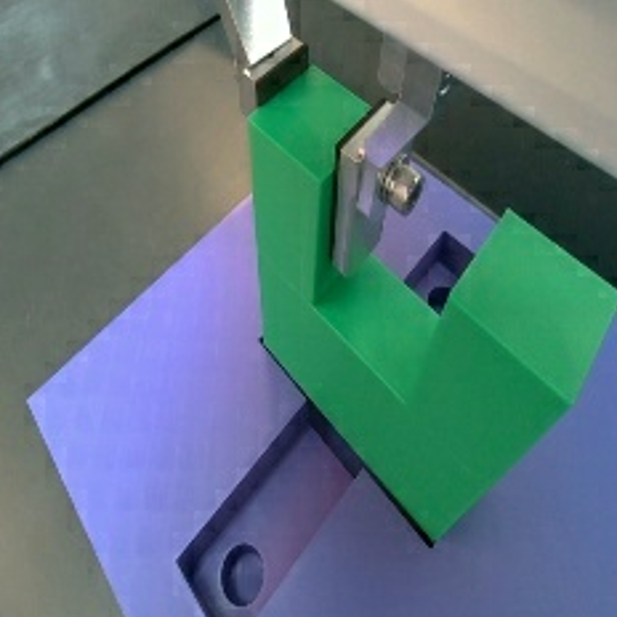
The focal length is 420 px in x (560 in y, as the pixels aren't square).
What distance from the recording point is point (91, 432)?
18.9 cm

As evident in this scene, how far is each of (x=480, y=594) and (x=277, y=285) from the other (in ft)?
0.38

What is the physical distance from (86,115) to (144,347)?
0.26 m

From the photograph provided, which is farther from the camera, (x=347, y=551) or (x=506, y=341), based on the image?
(x=347, y=551)

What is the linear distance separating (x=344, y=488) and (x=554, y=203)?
22.2 cm

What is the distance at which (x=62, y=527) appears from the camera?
22.4cm

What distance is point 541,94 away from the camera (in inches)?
2.55

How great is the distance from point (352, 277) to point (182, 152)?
0.25m

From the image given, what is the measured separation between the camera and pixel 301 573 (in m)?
0.16

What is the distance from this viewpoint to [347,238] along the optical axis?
5.06 inches

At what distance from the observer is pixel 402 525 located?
0.17m

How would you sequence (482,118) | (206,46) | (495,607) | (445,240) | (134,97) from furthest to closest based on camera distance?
(206,46) > (134,97) > (482,118) > (445,240) > (495,607)

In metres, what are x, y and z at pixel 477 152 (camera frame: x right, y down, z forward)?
(0.132, -0.092, 0.327)

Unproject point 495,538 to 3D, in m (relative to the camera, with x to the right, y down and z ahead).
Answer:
(0.073, 0.068, 0.166)

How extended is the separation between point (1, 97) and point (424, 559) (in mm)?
426

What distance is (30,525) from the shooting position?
22.4cm

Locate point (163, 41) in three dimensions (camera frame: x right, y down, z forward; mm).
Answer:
(-148, -206, 413)

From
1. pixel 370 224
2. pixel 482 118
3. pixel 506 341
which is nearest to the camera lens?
pixel 506 341

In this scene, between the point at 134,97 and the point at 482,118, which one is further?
the point at 134,97

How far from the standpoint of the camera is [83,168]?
13.72 inches

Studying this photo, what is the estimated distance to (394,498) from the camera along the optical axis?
6.92 inches

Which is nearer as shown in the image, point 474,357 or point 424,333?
point 474,357

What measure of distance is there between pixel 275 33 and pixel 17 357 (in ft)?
0.82
